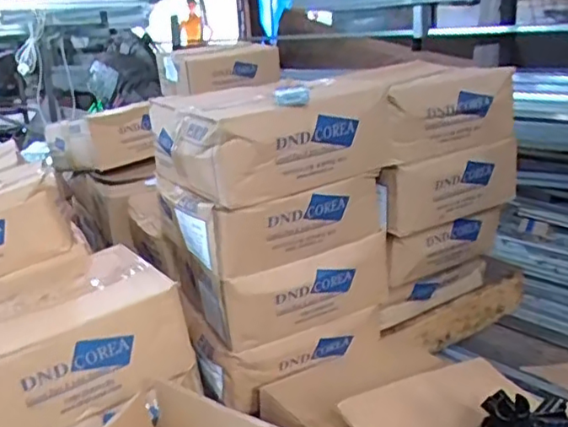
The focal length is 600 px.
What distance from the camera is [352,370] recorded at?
42.63 inches

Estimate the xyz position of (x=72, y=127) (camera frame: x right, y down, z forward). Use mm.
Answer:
(-579, -234, 1632)

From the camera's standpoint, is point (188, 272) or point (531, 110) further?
point (531, 110)

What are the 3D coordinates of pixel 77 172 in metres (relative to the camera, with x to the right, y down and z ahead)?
(-0.593, -0.117, 1.711)

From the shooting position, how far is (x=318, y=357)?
3.435ft

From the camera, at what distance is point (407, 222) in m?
1.10

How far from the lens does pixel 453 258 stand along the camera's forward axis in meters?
1.23

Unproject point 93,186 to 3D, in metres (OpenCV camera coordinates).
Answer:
(-0.505, -0.073, 1.587)

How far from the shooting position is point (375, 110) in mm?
1032

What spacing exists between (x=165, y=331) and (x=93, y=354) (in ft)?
0.36

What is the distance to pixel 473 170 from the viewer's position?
111.9cm

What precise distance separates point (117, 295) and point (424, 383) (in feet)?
1.58

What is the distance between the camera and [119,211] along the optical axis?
1.42m

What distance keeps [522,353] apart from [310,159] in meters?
0.93

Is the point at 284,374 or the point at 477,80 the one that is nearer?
the point at 284,374

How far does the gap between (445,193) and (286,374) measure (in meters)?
0.44

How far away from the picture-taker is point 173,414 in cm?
80.9

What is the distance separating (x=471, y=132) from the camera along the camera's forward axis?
116.9 centimetres

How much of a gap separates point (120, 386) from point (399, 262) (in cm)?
56.4

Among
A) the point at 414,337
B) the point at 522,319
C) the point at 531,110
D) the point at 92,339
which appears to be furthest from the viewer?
the point at 531,110

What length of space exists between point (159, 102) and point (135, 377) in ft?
1.51

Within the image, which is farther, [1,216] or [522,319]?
[522,319]

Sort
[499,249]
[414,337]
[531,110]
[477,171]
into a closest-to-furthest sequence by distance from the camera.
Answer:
[477,171] < [414,337] < [499,249] < [531,110]
